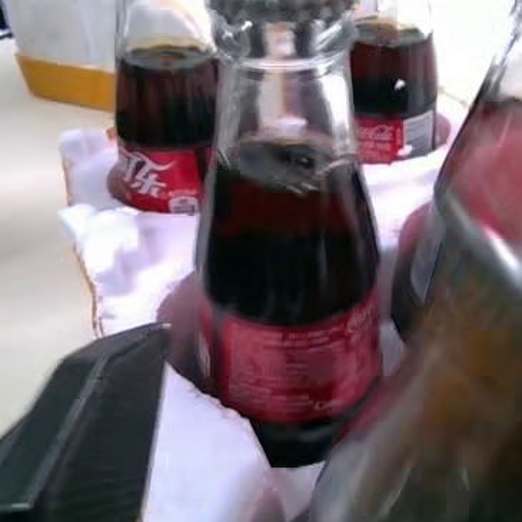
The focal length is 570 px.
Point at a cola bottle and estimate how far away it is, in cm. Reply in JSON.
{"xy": [288, 246], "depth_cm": 13.0}
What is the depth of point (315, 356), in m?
0.142
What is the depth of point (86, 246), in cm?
18.6
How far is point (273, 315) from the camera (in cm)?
13.6
